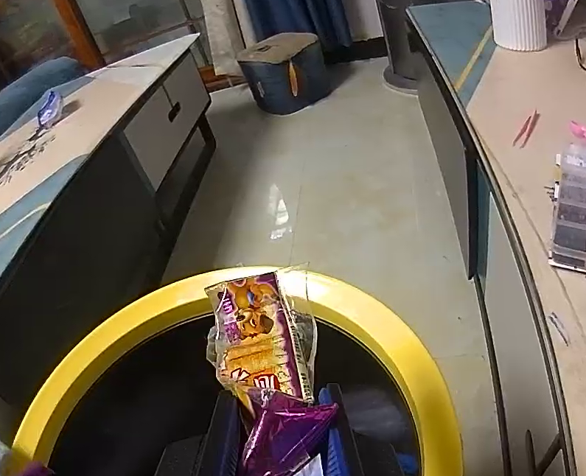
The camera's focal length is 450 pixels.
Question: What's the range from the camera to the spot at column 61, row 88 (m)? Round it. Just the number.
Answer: 1.5

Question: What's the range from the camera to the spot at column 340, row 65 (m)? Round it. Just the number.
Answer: 1.9

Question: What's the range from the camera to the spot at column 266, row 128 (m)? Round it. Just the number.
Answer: 1.7

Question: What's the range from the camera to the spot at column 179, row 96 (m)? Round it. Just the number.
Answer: 1.3

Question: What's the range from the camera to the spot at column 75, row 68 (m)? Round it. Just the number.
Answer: 2.0

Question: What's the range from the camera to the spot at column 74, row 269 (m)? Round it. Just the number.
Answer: 0.8

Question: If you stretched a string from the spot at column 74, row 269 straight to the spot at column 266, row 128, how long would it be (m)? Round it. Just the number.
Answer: 1.0

